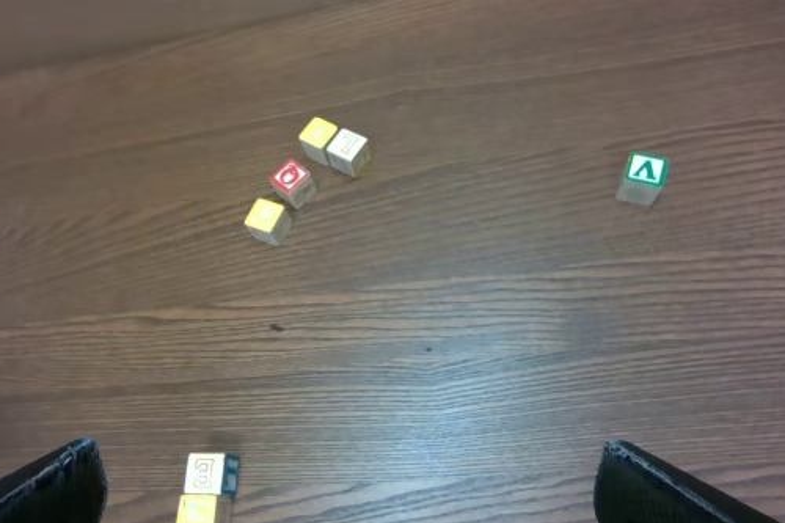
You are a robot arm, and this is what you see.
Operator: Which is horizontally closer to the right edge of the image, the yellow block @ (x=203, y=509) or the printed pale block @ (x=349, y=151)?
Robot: The printed pale block.
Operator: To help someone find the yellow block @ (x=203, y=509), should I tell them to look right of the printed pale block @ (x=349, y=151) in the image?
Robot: No.
